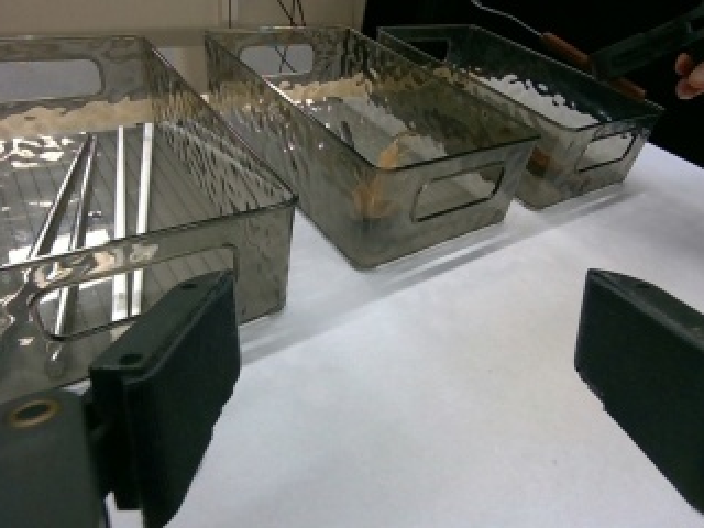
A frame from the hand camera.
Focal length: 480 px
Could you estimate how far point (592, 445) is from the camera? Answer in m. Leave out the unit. 0.235
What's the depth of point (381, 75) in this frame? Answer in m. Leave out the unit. 0.469
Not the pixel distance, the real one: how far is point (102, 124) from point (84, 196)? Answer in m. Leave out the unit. 0.106
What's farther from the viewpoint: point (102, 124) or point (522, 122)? point (102, 124)
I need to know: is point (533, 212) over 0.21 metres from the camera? yep
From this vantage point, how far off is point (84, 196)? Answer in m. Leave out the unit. 0.334
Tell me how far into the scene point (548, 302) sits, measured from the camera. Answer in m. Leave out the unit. 0.316
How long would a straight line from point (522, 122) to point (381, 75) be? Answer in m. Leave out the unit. 0.172
